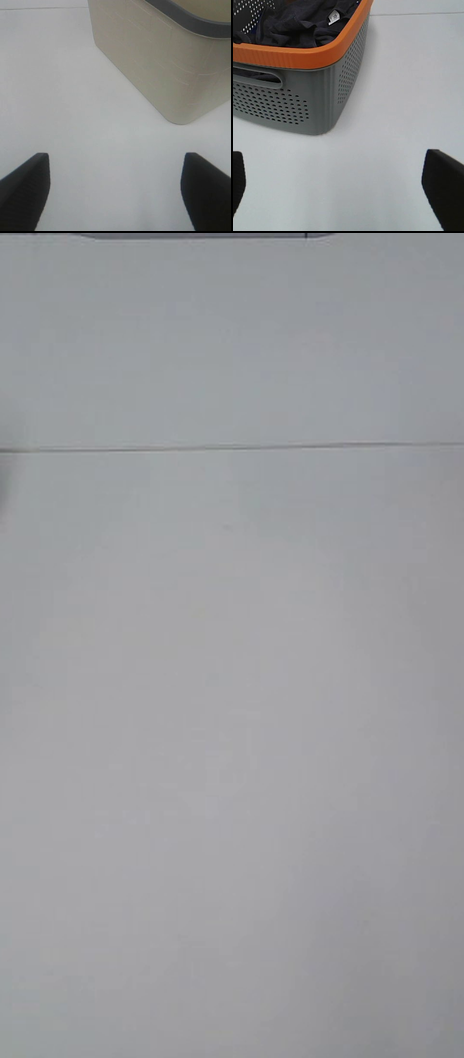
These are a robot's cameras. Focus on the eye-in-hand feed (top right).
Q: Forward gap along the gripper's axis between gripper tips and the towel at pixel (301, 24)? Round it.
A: 41 cm along the approach axis.
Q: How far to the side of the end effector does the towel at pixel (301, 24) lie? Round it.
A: Best guess: 6 cm left.
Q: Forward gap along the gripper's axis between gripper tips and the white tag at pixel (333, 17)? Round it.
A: Close to 43 cm.
